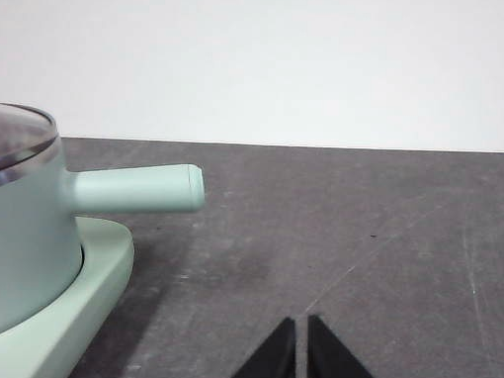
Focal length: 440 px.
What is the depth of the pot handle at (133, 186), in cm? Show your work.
Actual size ≈ 2.8 cm
Endpoints: (133, 168), (134, 212)
Size in pixels = √((134 - 133)² + (212 - 168)²) = 44 px
Depth = focal length × actual size / size in pixels = 440 × 2.8 / 44 = 28.0 cm
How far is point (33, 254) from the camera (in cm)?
25.1
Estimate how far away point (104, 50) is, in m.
0.670
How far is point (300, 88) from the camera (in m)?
0.689
